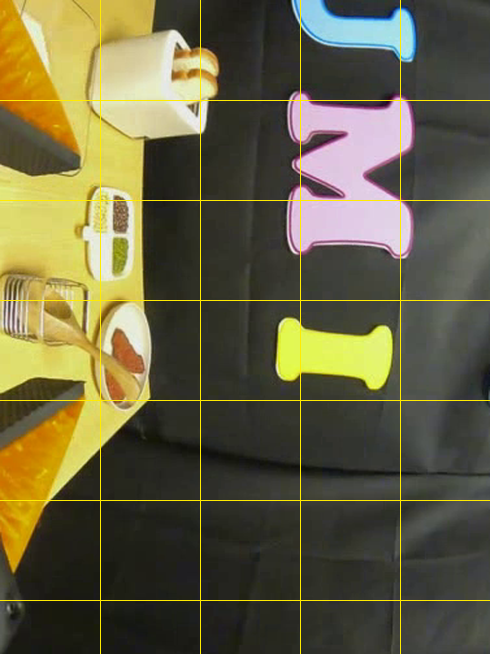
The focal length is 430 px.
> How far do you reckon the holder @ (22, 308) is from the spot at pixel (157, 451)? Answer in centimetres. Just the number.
84.0
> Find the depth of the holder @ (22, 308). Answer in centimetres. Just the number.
41.7
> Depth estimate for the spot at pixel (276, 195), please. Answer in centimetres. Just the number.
87.2
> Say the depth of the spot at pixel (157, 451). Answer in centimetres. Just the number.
116.4
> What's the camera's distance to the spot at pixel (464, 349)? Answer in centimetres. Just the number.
92.7
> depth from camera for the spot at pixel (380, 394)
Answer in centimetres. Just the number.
101.6
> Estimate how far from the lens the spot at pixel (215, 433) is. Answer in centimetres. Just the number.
114.4
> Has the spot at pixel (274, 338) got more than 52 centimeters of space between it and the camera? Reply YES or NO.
YES
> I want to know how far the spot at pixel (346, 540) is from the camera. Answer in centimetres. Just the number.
100.8
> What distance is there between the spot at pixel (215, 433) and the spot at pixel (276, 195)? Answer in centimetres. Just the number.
66.9
